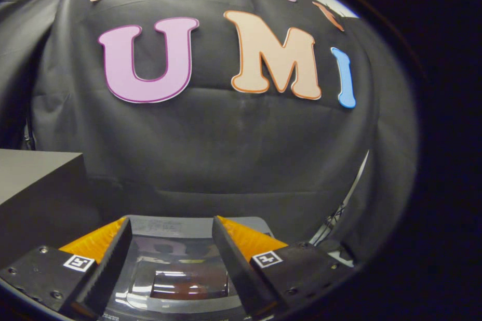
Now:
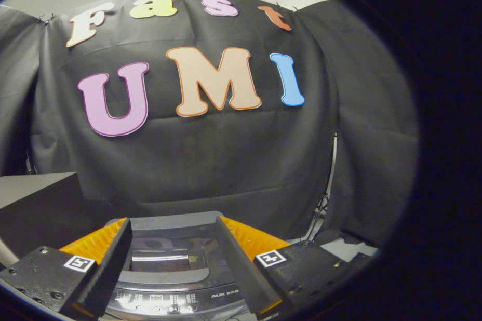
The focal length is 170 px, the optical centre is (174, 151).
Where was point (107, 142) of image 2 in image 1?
[128, 109]
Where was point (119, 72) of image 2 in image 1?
[157, 25]
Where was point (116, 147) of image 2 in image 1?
[140, 117]
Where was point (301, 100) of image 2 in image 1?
[353, 103]
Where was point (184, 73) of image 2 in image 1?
[245, 39]
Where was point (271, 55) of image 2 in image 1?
[332, 49]
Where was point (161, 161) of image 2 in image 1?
[196, 143]
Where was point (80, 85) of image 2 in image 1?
[101, 39]
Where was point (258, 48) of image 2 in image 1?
[319, 38]
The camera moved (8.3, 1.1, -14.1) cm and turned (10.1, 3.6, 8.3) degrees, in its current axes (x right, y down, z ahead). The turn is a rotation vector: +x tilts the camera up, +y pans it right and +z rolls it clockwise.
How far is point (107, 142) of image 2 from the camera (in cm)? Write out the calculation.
Same point in image 1: (128, 109)
Lens distortion: too large to triangulate
Depth ≈ 62.6 cm
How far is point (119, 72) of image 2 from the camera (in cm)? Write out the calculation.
Same point in image 1: (157, 25)
Lens distortion: too large to triangulate
Depth ≈ 55.5 cm
